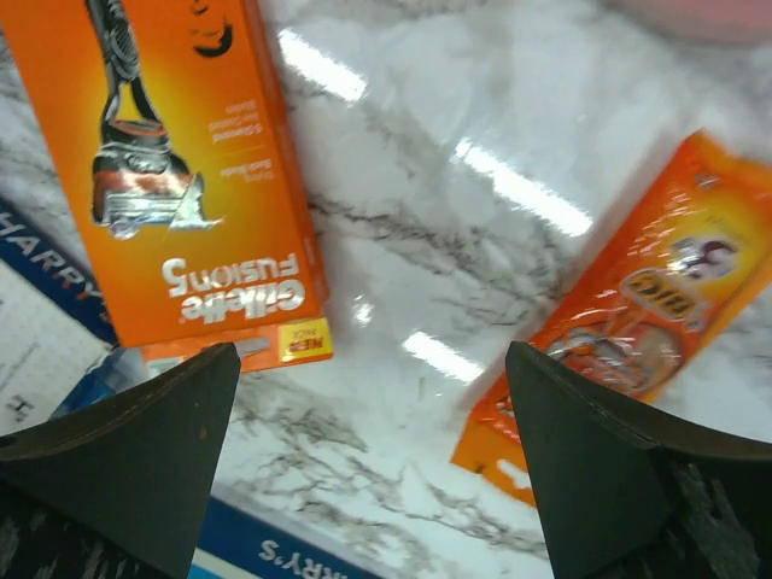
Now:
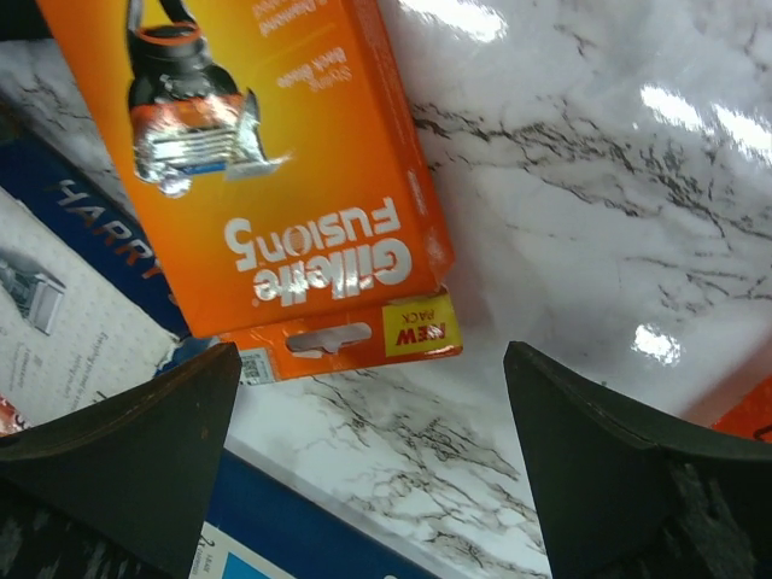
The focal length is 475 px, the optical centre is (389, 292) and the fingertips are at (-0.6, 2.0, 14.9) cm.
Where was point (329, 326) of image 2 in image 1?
[238, 339]
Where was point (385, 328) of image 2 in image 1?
[280, 341]
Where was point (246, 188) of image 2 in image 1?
[185, 238]
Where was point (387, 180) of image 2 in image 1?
[291, 242]
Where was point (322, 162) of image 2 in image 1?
[247, 226]
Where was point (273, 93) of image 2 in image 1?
[216, 178]
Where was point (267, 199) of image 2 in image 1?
[200, 247]
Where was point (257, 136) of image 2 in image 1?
[199, 204]
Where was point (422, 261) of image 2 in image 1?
[312, 295]
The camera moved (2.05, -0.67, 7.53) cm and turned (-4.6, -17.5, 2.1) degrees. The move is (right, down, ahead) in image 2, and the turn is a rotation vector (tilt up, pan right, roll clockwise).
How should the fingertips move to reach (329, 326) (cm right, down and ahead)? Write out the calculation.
Same point in image 1: (238, 339)
Lens distortion: small
Corrected for the turn = (238, 339) rotated by (4.6, 17.5, -2.1) degrees = (389, 302)
Parallax in x = 389 − 329 = 60 px
Pixels from centre = 389 − 389 = 0 px
Depth = (focal length × move right − pixels from centre × move ahead) ÷ parallax = (475 × 2.05 − 0 × 7.53) ÷ 60 = (973.75 − 0) ÷ 60 = 973.75 ÷ 60 = 16.2 cm
Right of the camera = (x − centre x) × depth ÷ focal length = (329 − 389) × 16.2 ÷ 475 = -2.0 cm
Down from the camera = (y − centre y) × depth ÷ focal length = (326 − 292) × 16.2 ÷ 475 = 1.2 cm
Offset = (right, down, depth) − fingertips = (-2.0, 1.2, 16.2) − (-0.6, 2.0, 14.9) = (-1.4, -0.8, 1.3) cm
Would the fingertips close on that exact spot? maybe
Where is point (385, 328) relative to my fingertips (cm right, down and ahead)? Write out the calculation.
Same point in image 1: (280, 341)
Lens distortion: small
Corrected for the turn = (280, 341) rotated by (4.6, 17.5, -2.1) degrees = (428, 303)
Parallax in x = 428 − 385 = 43 px
Pixels from centre = 428 − 389 = 39 px
Depth = (focal length × move right − pixels from centre × move ahead) ÷ parallax = (475 × 2.05 − 39 × 7.53) ÷ 43 = (973.75 − 293.67) ÷ 43 = 680.08 ÷ 43 = 15.8 cm
Right of the camera = (x − centre x) × depth ÷ focal length = (385 − 389) × 15.8 ÷ 475 = -0.1 cm
Down from the camera = (y − centre y) × depth ÷ focal length = (328 − 292) × 15.8 ÷ 475 = 1.2 cm
Offset = (right, down, depth) − fingertips = (-0.1, 1.2, 15.8) − (-0.6, 2.0, 14.9) = (0.5, -0.8, 0.9) cm
Would the fingertips close on that exact spot? maybe
